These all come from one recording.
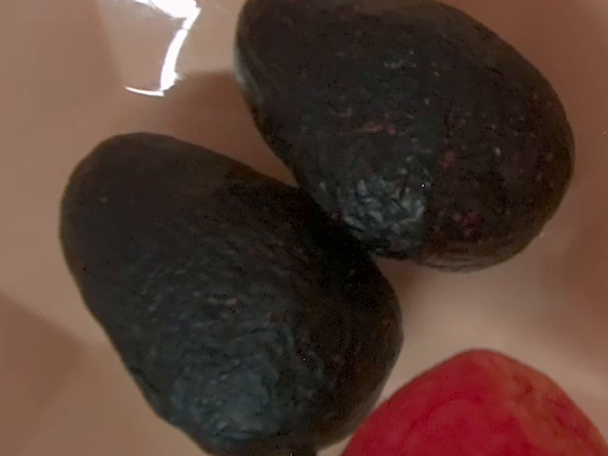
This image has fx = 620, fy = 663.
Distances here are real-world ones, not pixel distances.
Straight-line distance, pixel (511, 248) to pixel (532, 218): 0.8 centimeters.
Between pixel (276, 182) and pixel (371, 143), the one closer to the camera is pixel (371, 143).
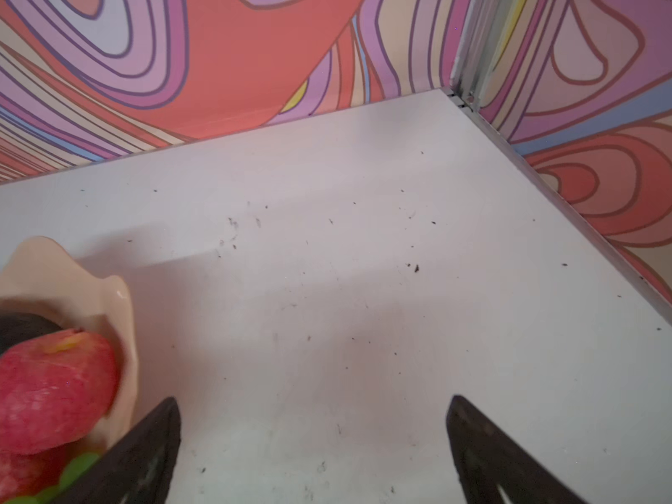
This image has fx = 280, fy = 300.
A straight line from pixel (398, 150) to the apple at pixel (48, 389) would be 34.7 centimeters long.
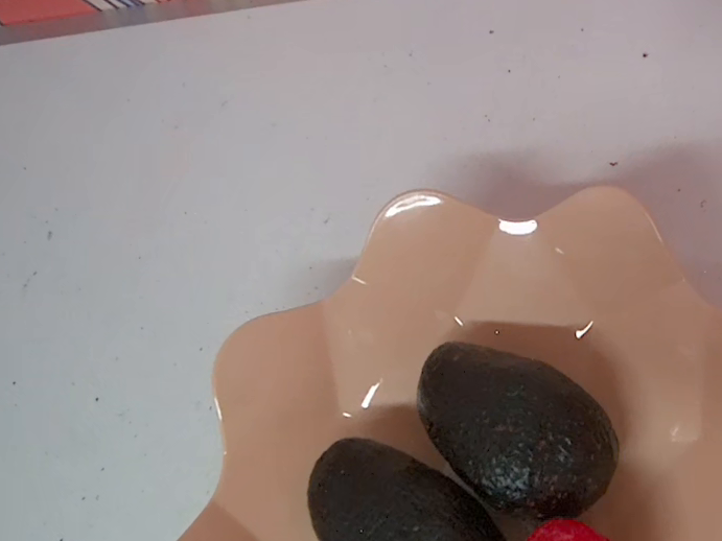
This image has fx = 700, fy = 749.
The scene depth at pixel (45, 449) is 44.4 centimeters.
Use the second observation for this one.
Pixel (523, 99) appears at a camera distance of 37.1 centimeters.
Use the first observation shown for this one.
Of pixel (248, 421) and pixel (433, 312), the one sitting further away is pixel (433, 312).
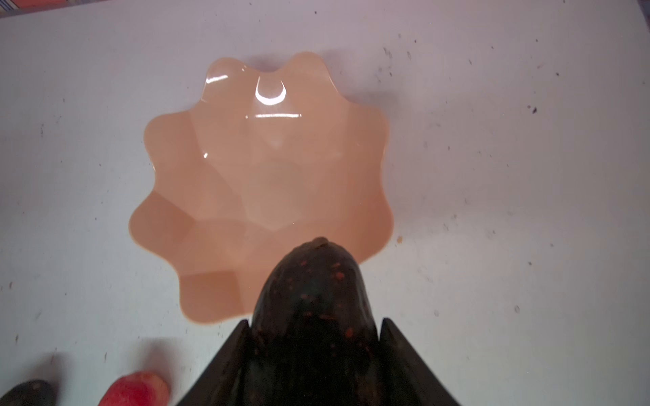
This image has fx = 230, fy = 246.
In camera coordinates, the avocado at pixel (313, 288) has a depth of 7.8 centimeters.
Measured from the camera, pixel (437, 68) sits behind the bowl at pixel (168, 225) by 5.3 centimeters.
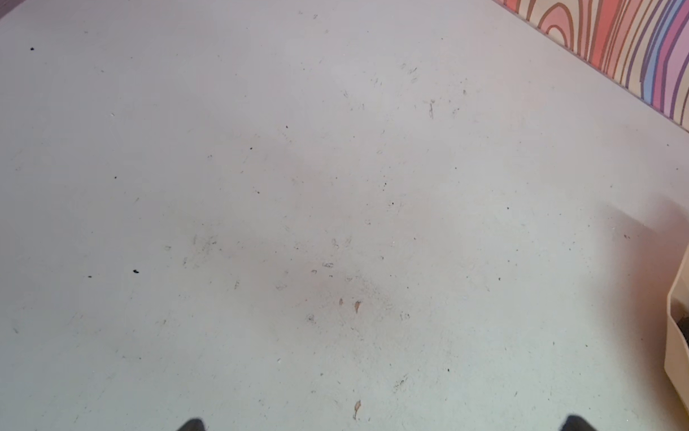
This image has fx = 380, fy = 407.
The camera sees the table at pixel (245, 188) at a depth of 28.6 centimeters.
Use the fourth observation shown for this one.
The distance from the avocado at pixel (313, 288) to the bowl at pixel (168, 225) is 21.1 centimeters.
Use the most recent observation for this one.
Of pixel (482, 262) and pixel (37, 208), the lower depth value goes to pixel (37, 208).
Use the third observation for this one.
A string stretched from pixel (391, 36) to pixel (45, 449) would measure 29.6 centimeters.
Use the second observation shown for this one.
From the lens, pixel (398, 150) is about 33.6 centimeters away.
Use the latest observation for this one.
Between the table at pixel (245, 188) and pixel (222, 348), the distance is 10.6 centimeters.
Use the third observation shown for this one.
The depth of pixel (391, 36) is 46.4 centimeters.
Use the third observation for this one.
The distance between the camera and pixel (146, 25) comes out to 57.2 centimeters.
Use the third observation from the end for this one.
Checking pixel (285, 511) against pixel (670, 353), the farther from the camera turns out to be pixel (285, 511).
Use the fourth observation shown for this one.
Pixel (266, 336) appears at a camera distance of 7.9 centimeters.
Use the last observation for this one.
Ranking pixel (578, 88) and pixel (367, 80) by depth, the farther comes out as pixel (578, 88).
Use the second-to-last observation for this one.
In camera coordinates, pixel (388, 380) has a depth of 7.8 centimeters.
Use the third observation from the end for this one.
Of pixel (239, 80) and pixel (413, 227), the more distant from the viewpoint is pixel (239, 80).
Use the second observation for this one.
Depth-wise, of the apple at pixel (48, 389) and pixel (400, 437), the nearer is the apple at pixel (48, 389).
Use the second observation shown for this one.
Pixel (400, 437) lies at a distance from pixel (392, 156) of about 25.9 centimeters.
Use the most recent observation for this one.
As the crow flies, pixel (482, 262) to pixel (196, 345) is 22.4 centimeters.
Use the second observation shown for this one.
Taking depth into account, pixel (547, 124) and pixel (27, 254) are 51.7 centimeters apart.
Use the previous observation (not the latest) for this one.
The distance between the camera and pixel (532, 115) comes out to 26.0 centimeters.
